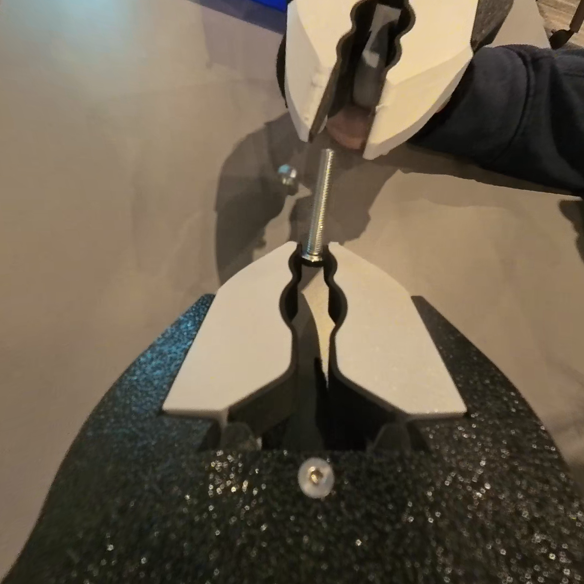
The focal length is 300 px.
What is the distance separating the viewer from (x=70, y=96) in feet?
0.668

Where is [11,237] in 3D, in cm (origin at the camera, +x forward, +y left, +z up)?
(16.2, 14.1, 2.9)

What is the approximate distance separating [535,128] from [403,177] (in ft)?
0.336

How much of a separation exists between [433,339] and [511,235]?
185 mm

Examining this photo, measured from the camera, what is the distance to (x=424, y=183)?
21.6 cm

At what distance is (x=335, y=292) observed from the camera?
10.2cm

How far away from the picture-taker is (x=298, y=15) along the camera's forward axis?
3.90 inches

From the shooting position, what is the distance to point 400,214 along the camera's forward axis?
0.201 m

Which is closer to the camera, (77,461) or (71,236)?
(77,461)

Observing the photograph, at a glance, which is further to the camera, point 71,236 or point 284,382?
point 71,236

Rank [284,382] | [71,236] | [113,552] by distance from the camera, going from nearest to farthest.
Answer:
[113,552] < [284,382] < [71,236]

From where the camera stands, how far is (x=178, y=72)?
0.228 metres

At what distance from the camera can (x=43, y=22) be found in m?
0.229

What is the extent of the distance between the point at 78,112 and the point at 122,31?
10.1 centimetres

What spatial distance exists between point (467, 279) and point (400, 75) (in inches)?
5.53

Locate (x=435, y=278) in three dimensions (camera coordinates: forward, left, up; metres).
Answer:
(0.185, -0.092, 0.010)

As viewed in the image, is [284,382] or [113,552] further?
[284,382]

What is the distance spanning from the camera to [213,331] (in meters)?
0.085

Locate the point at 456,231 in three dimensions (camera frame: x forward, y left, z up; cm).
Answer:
(20.1, -11.7, 4.4)

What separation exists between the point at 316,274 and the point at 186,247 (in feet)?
0.245

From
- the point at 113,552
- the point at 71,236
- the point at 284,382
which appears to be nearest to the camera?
the point at 113,552

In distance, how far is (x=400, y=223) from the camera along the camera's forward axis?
0.649 ft

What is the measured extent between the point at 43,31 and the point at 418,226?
12.32 inches
